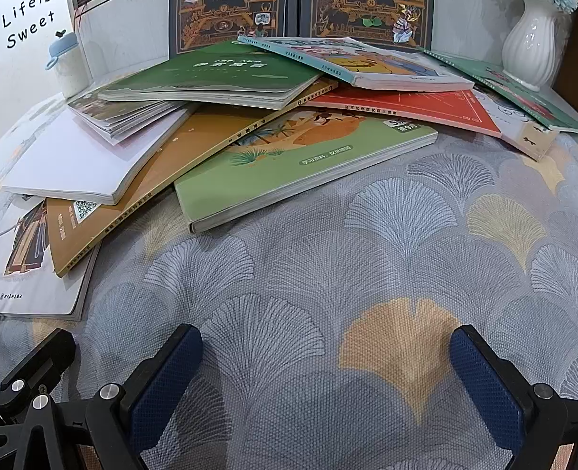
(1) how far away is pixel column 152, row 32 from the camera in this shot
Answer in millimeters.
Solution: About 418 mm from the camera.
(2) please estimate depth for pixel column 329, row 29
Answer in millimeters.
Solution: 306 mm or so.
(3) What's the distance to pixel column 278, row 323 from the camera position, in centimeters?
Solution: Depth: 9.3 cm.
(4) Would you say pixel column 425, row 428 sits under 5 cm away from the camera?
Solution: no
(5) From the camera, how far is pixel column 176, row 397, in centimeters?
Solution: Estimated at 7.2 cm.
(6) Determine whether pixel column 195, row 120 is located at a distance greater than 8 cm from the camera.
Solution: yes
